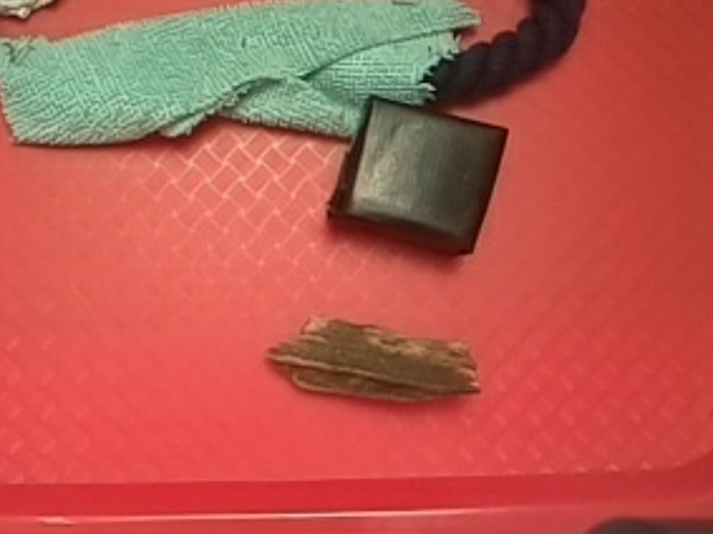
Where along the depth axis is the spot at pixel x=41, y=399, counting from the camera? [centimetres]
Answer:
It's about 25.8cm away.
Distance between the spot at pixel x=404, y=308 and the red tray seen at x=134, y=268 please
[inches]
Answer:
Best guess: 3.5in.
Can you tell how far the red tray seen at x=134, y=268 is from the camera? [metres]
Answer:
Looks like 0.267m.
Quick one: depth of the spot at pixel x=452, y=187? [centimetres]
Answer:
I'd estimate 26.3cm.
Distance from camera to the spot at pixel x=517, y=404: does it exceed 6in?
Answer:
yep
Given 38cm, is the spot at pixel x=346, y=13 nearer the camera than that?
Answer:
yep
